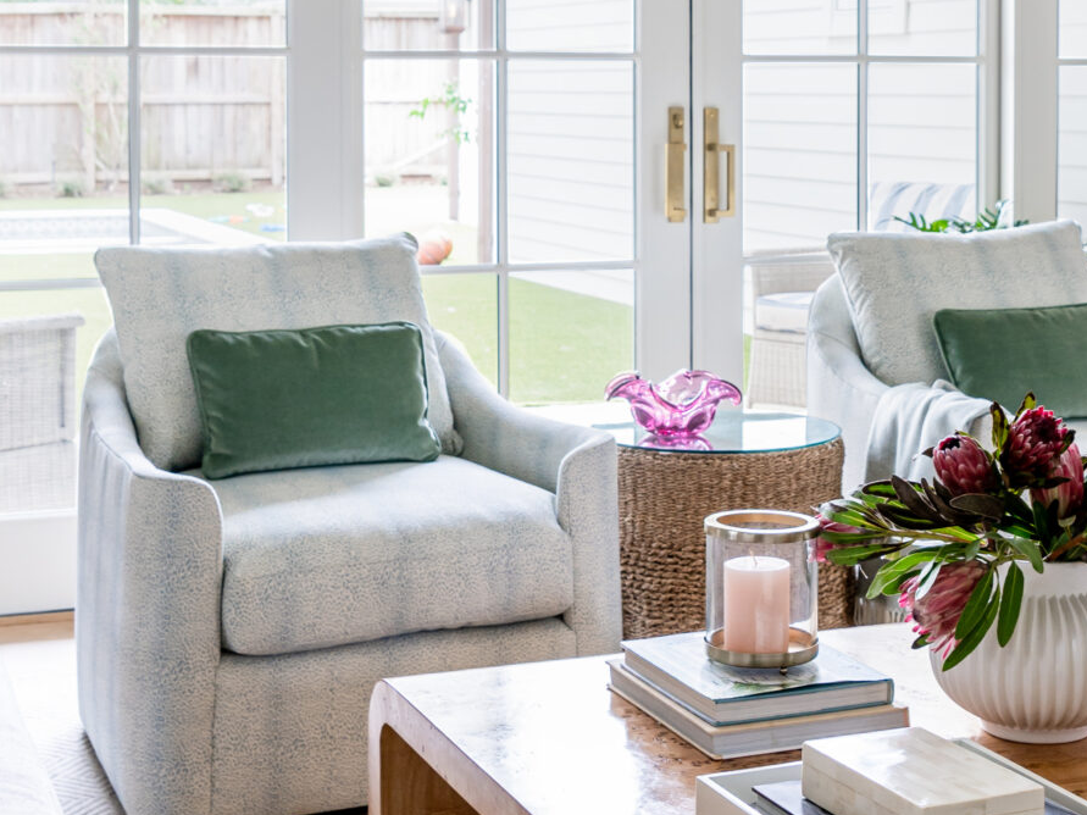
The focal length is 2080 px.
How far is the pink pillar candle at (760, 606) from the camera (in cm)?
209.2
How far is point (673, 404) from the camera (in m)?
3.506
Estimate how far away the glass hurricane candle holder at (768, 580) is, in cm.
209.8
